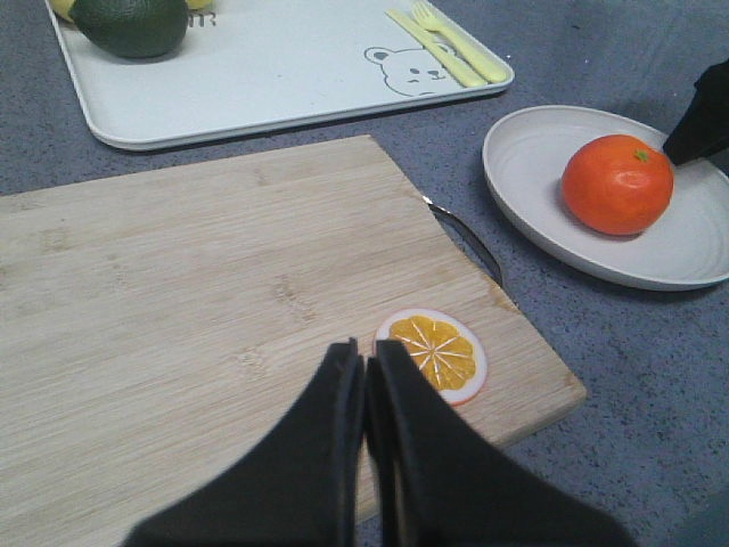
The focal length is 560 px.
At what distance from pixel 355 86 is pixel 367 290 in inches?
9.80

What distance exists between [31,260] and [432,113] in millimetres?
330

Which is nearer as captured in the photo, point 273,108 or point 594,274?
point 594,274

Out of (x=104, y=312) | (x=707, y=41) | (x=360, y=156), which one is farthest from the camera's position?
(x=707, y=41)

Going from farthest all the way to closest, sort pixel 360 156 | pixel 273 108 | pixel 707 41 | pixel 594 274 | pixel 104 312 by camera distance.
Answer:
pixel 707 41 > pixel 273 108 > pixel 360 156 > pixel 594 274 > pixel 104 312

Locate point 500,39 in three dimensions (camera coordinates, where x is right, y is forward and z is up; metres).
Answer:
(0.149, 0.620, 0.230)

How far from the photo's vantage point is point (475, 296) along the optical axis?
0.322m

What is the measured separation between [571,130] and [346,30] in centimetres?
24.8

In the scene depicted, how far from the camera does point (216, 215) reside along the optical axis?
1.112 feet

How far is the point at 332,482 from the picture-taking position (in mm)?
69

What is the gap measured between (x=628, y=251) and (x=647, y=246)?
0.061 ft

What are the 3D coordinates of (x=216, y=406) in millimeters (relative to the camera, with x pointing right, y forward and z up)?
(-67, 254, -71)

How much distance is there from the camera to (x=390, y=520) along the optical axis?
8.9 centimetres

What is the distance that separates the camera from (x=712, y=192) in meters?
0.439

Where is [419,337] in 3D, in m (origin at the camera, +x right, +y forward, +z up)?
(0.028, 0.291, -0.047)

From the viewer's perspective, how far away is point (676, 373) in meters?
0.325

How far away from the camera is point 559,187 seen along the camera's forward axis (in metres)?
0.438

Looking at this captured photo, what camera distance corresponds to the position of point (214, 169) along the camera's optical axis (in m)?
0.369

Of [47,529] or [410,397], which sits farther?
[47,529]

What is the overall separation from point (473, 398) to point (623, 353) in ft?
0.371

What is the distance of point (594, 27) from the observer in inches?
26.82

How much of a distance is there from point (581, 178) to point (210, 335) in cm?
26.6

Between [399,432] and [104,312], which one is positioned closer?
[399,432]
